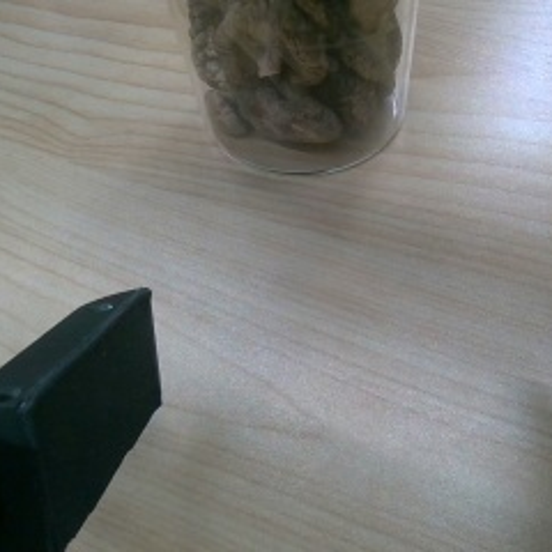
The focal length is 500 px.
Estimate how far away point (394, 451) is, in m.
0.104
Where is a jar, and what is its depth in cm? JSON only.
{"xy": [302, 63], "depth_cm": 11.8}
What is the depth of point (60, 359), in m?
0.064
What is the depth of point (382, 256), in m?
0.131
